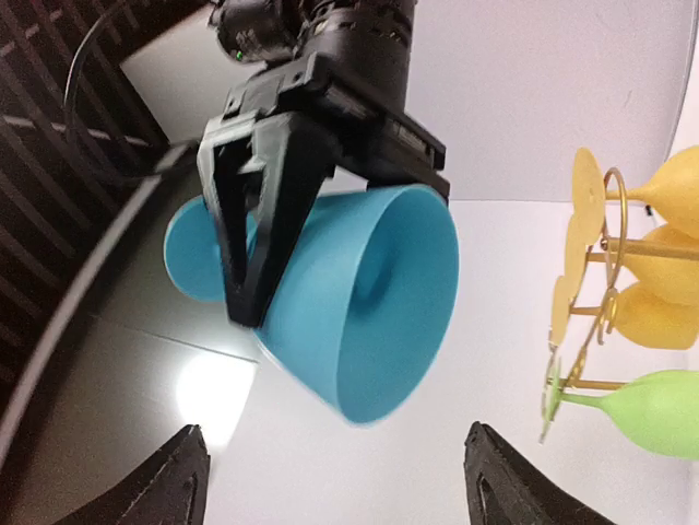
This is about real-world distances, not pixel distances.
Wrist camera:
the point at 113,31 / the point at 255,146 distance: 1998 millimeters.
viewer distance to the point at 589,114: 627 millimeters.
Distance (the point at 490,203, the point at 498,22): 465 millimeters.
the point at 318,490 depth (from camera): 598 millimeters.
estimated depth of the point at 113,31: 1382 millimeters.
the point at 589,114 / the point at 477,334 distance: 526 millimeters.
